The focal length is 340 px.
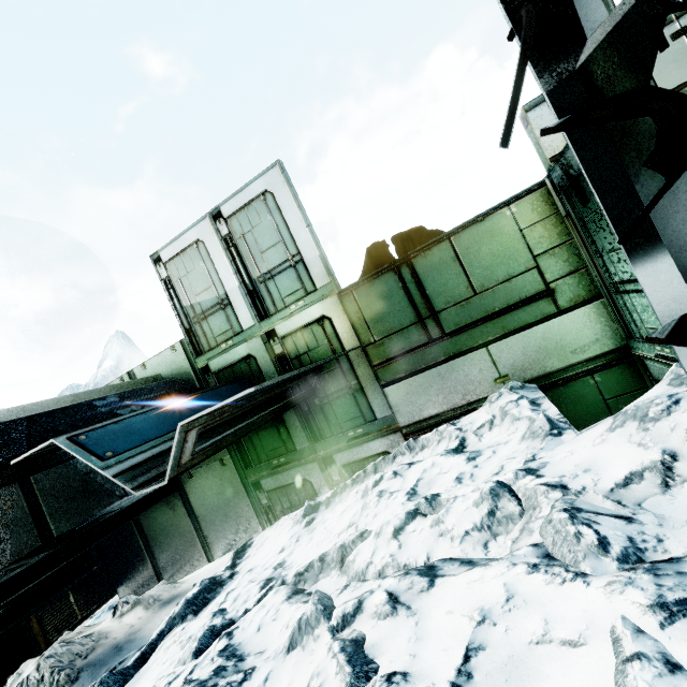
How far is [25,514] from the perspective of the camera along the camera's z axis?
6.75 metres

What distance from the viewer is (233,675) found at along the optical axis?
2615mm

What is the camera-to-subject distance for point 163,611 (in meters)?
6.09

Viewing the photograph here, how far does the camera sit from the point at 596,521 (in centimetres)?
194

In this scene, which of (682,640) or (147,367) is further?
(147,367)

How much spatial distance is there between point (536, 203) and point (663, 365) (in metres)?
2.62

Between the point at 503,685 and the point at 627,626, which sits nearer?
the point at 627,626

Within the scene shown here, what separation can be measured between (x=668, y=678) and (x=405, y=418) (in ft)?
15.4

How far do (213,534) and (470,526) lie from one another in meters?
6.99

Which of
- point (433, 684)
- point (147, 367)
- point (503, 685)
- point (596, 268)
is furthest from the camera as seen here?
point (147, 367)

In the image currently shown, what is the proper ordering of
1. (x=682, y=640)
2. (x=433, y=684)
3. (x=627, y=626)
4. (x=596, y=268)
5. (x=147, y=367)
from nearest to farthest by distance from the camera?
(x=682, y=640)
(x=627, y=626)
(x=433, y=684)
(x=596, y=268)
(x=147, y=367)

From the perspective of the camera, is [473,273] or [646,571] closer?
[646,571]

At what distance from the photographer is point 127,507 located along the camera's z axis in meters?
6.80

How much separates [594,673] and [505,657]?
14.8 inches

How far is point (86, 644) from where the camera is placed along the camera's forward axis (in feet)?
18.5

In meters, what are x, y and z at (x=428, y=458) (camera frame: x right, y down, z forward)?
(1.11, 1.50, 4.46)

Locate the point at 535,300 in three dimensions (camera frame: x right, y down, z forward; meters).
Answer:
(2.80, -0.64, 5.03)

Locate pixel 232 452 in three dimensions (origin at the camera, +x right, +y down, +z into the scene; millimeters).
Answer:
(-2364, 2318, 7309)

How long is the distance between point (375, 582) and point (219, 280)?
6.04 metres

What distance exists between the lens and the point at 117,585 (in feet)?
29.5

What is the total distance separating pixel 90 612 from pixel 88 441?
7.76m

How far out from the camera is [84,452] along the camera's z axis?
12.3 feet

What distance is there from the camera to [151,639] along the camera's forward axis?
4.79 m
